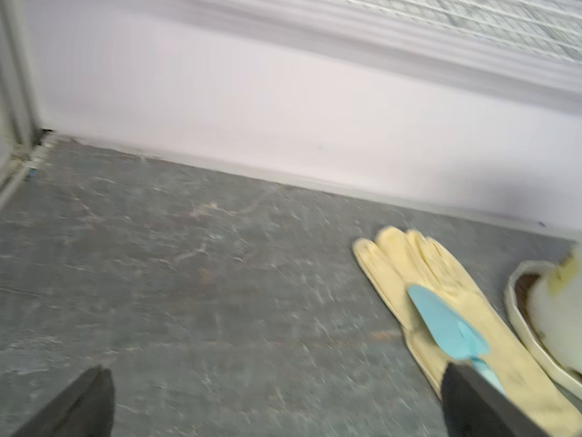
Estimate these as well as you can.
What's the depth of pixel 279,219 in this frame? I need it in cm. 45.6 cm
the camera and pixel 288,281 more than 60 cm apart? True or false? false
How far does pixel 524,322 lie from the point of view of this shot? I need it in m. 0.423 m
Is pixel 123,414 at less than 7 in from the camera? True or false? false
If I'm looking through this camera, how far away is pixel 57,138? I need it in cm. 45.3 cm
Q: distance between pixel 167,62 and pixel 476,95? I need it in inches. 15.3 in
